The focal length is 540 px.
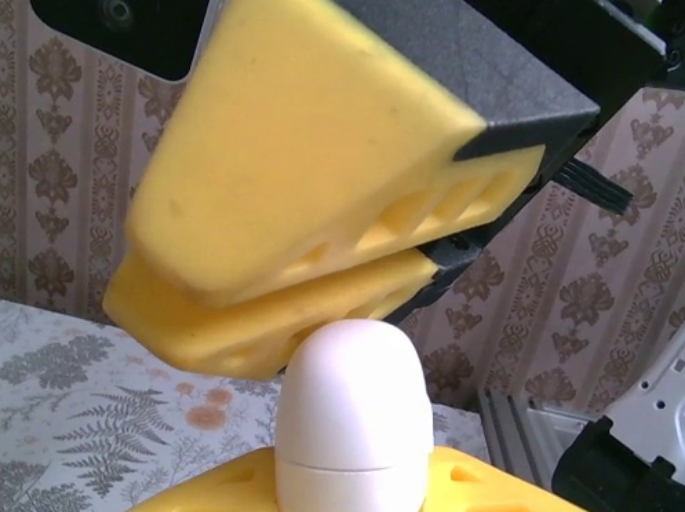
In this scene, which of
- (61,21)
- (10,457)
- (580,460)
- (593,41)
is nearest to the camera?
(593,41)

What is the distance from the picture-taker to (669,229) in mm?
638

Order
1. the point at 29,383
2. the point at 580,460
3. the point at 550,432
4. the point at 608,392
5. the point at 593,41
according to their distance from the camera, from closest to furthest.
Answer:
the point at 593,41 < the point at 580,460 < the point at 29,383 < the point at 550,432 < the point at 608,392

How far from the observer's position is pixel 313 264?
2.49 inches

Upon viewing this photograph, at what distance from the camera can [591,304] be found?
0.671 meters

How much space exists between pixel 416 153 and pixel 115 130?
70.1 cm

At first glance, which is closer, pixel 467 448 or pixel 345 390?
pixel 345 390

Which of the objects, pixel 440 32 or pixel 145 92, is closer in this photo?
pixel 440 32

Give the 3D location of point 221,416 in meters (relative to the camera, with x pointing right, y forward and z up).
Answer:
(-0.127, 0.554, -0.168)

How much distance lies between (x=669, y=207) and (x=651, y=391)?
1.148ft

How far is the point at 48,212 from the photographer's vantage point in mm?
719

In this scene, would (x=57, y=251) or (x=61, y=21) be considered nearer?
(x=61, y=21)

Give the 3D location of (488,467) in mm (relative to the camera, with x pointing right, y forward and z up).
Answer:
(21, 77, -31)

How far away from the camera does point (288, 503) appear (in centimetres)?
6.5

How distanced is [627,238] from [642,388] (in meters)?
0.325

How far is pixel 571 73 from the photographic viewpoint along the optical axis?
4.03 inches

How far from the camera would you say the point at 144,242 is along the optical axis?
5.8cm

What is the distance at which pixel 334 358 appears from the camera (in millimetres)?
69

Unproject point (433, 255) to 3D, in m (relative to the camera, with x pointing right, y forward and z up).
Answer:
(0.018, 0.109, 0.000)

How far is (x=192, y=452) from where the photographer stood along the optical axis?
492 mm

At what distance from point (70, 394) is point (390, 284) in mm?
543

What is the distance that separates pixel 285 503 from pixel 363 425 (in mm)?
14

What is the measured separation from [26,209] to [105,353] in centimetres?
25.3
